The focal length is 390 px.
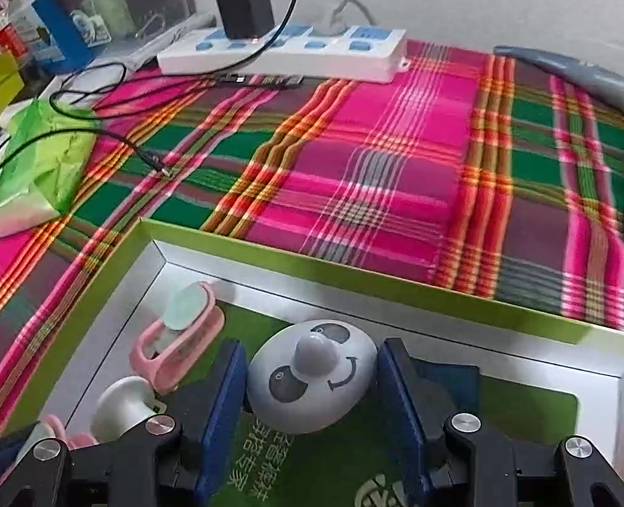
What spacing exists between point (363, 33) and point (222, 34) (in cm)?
15.7

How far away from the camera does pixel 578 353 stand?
125mm

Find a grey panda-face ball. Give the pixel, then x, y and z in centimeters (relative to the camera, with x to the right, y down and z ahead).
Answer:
(311, 375), at (0.0, 3.6, 11.0)

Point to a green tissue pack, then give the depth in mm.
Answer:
(38, 169), 230 mm

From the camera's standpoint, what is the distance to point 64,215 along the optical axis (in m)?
0.245

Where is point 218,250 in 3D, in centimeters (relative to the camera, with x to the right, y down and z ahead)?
(-4.1, -0.1, 16.9)

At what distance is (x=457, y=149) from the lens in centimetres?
23.4

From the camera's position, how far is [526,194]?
7.63 inches

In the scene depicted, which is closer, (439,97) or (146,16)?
(439,97)

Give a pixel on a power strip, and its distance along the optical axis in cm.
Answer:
[286, 49], 31.1 cm

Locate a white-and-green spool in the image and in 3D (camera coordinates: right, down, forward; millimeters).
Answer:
(124, 407), at (-69, 57, 125)

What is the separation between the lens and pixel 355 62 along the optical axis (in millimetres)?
291

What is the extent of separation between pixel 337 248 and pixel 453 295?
2.98 inches

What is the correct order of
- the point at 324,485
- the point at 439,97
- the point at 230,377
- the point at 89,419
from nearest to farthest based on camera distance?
the point at 230,377 < the point at 324,485 < the point at 89,419 < the point at 439,97

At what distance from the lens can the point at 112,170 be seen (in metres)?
0.271

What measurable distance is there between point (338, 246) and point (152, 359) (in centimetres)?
10.4

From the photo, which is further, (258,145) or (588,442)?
(258,145)

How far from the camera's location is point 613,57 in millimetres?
338

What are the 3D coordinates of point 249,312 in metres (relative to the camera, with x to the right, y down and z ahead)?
(-0.028, 0.027, 0.175)

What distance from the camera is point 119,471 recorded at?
0.197 feet
